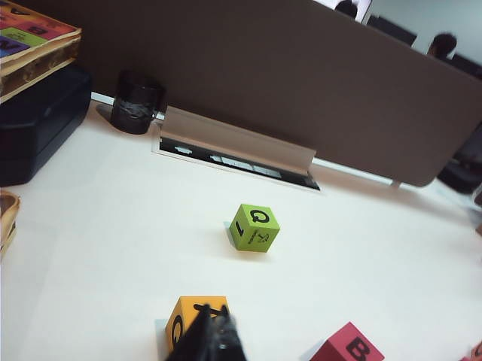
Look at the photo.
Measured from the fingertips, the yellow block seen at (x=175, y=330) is 26.6 centimeters away.
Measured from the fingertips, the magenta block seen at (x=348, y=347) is 32.6 centimeters away.
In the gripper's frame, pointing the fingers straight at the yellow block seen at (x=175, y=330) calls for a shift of 6.1 centimeters left and 20.7 centimeters down.
